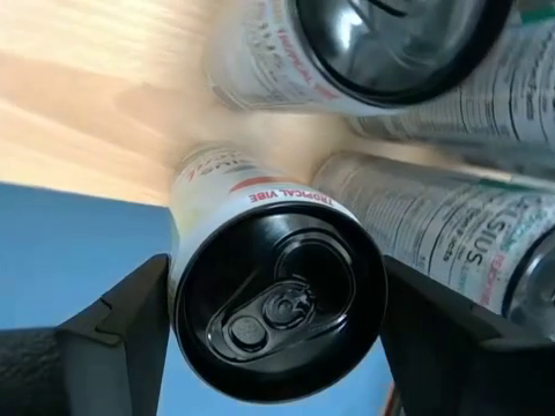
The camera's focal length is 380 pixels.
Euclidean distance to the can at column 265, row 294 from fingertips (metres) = 0.022
